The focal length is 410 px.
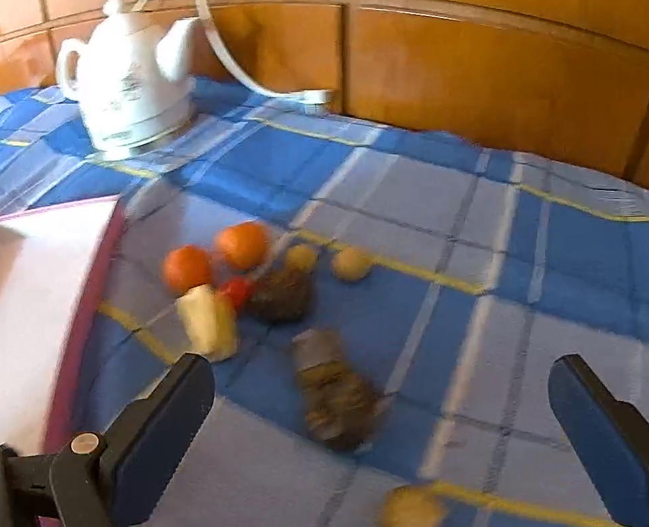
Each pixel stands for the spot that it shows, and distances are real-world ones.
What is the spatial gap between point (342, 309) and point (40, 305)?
0.880 ft

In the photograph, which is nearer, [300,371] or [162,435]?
[162,435]

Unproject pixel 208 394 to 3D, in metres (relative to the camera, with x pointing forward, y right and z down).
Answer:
(0.106, -0.032, 0.036)

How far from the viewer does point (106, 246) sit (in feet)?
1.059

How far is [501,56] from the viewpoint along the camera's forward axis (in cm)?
39.1

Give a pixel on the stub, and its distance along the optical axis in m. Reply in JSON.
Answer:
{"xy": [413, 515], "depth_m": 0.173}

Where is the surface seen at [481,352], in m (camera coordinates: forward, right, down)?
(0.265, 0.106, 0.063)

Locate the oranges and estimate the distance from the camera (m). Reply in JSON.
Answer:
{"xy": [188, 268], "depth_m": 0.294}

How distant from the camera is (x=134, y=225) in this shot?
36.2 centimetres

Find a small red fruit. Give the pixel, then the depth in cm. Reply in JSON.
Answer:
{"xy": [237, 291], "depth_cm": 28.9}

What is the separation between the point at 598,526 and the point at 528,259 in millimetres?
226

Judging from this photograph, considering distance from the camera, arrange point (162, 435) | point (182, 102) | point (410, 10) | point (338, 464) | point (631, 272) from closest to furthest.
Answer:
point (162, 435) → point (338, 464) → point (631, 272) → point (410, 10) → point (182, 102)

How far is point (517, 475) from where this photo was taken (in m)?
0.200

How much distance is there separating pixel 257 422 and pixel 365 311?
0.372 ft

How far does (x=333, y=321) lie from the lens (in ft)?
0.967

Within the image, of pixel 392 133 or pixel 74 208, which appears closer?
pixel 74 208

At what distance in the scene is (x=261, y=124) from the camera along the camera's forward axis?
1.627 feet

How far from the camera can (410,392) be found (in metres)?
0.251

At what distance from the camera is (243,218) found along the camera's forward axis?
0.373m

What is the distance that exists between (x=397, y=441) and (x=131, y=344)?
18.7 cm
